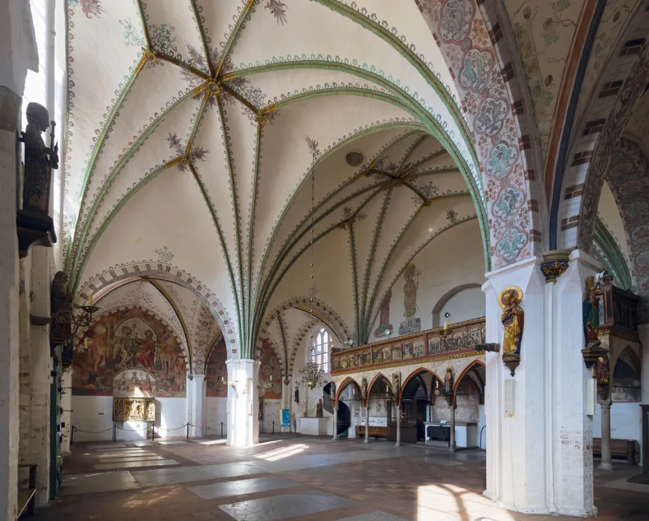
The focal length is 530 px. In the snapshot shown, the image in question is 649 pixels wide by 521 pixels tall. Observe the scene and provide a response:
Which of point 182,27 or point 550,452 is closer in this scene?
point 550,452

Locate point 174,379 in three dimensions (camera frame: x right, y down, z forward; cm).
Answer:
(-782, 623, 2750)

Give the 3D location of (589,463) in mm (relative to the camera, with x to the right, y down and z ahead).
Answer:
(3838, 2929, 7617)

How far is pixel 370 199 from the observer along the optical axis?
763 inches

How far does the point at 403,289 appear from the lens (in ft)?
72.1

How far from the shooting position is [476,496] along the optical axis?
351 inches

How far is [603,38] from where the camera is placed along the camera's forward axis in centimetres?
770

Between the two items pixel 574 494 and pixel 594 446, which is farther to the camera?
pixel 594 446

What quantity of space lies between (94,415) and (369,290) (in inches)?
570

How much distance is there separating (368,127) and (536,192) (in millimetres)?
6259

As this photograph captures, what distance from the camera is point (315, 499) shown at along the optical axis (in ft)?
29.2

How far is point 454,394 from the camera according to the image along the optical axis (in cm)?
1608

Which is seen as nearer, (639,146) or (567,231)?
(567,231)

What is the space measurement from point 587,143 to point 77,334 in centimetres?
2073

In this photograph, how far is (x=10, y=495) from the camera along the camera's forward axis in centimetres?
384

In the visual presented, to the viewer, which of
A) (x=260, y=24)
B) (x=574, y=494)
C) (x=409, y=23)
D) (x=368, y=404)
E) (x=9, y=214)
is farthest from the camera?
(x=368, y=404)

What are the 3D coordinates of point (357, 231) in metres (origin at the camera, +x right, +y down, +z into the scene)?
(1.32, -1.14, 20.83)

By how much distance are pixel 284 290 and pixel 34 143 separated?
17699mm

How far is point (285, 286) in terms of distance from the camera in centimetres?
2198

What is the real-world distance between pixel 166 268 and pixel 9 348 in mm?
14923

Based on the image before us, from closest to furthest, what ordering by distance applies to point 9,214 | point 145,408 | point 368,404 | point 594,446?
point 9,214 → point 594,446 → point 368,404 → point 145,408

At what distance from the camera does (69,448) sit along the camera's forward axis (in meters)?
20.0

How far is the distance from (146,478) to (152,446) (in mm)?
9995
